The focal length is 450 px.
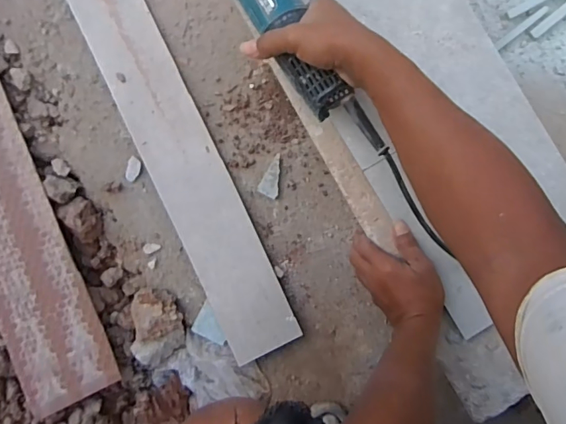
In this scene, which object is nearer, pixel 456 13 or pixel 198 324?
pixel 456 13

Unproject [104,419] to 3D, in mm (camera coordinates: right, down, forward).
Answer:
(-219, 259, 634)

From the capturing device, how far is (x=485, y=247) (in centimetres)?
30.4

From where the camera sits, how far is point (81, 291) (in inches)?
25.33

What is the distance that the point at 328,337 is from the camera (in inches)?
25.62

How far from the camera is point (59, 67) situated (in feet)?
2.17

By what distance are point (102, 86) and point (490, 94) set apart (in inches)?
20.24

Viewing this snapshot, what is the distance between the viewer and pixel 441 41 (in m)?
0.49

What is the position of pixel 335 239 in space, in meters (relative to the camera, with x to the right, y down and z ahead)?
(0.076, 0.038, 0.637)

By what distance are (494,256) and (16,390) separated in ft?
1.99

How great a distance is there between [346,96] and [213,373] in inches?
16.66

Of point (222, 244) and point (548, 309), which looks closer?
point (548, 309)

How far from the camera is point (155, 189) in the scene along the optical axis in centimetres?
65.1

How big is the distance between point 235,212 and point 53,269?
9.40 inches

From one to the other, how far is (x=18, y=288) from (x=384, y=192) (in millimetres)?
471

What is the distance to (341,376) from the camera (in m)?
0.65

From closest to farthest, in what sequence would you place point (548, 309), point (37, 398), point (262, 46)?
point (548, 309)
point (262, 46)
point (37, 398)

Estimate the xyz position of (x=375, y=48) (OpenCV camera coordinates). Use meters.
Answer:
(0.080, -0.141, 0.372)

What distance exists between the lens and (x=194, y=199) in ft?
2.09

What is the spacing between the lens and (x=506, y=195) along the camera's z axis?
0.980 ft

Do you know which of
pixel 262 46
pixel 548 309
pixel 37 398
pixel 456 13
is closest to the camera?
pixel 548 309

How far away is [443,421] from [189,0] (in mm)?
694

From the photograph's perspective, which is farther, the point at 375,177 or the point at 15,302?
the point at 15,302
